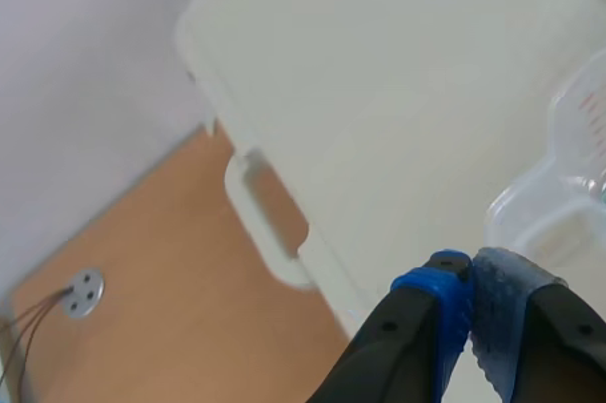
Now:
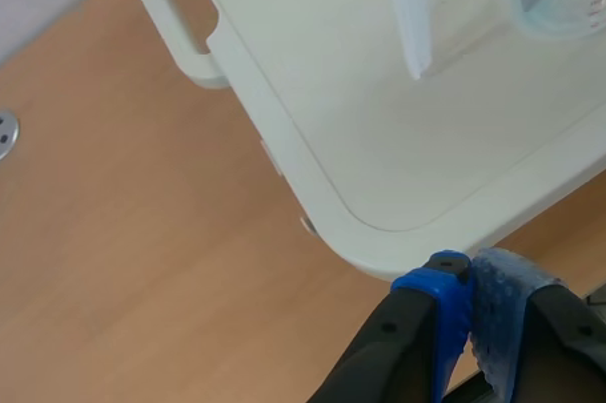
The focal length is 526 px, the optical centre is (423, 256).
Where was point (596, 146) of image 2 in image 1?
out of view
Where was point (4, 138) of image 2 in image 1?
[91, 295]
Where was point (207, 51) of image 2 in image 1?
[297, 257]
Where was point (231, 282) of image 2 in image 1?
out of view
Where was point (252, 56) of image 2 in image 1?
[345, 271]
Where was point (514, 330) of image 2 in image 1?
on the gripper
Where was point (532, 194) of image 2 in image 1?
out of view
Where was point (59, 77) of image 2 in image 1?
[139, 234]
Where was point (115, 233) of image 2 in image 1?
[192, 389]
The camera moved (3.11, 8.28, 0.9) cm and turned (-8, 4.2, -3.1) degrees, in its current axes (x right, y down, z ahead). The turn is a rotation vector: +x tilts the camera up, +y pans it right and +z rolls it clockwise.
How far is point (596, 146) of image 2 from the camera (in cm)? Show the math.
Same point in image 1: out of view, so can't triangulate
Depth by eye ≈ 27.0 cm
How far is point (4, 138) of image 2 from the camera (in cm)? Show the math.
Same point in image 1: (91, 295)
Lens distortion: too large to triangulate
Depth by eye ≈ 67.6 cm
